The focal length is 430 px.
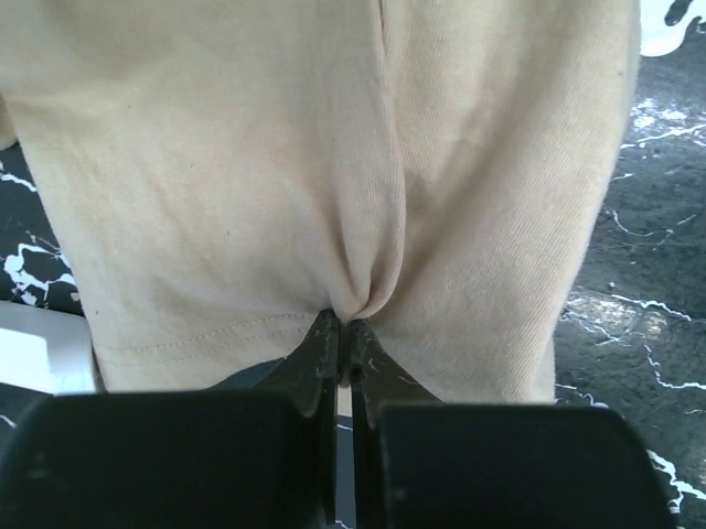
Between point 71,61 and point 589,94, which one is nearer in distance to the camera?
point 589,94

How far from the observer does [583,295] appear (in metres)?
0.139

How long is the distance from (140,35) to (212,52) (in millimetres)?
22

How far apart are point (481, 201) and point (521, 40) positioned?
1.69 inches

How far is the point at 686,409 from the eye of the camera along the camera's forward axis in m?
0.144

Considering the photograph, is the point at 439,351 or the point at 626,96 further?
the point at 439,351

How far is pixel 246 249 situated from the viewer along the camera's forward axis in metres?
0.144

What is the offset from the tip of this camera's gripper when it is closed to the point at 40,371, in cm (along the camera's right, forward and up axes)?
(-12.6, 2.4, -2.3)

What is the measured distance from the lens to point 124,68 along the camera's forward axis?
134 mm

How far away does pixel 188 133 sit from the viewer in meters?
0.139

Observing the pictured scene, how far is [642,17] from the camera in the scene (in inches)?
4.39

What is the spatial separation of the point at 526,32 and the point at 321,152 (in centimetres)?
6.4

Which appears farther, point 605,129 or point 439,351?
point 439,351

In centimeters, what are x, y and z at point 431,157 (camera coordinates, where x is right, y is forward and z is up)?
(2.3, 12.8, 3.3)

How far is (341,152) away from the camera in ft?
0.419

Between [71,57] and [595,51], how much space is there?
5.97 inches

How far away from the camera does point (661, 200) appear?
125mm

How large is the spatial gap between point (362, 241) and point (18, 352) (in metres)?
0.153

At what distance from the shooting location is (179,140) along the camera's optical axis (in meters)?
0.140

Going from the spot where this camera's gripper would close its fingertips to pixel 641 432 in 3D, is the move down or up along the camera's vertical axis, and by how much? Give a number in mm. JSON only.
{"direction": "down", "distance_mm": 39}

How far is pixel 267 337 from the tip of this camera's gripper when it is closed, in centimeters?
3.0

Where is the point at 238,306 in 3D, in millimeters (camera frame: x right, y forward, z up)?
(-41, 151, -13)

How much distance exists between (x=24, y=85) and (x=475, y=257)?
0.501 feet

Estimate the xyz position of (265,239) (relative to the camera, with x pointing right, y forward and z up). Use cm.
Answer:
(-2.9, 14.2, 1.0)

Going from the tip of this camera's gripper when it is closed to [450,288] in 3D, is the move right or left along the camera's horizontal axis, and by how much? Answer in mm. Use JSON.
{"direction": "right", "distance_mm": 30}
